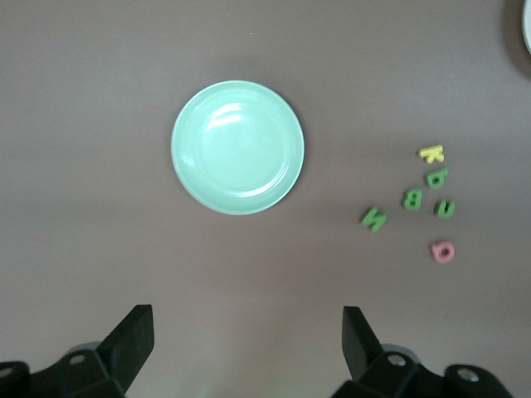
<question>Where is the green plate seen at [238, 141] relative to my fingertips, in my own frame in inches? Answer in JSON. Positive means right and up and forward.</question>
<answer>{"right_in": -1, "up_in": 5, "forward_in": 14}</answer>
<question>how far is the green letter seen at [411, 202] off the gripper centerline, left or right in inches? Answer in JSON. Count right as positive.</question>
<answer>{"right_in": 9}</answer>
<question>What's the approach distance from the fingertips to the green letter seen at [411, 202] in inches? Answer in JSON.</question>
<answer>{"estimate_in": 14}</answer>
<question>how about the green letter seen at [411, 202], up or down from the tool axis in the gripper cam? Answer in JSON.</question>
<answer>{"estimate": "up"}</answer>
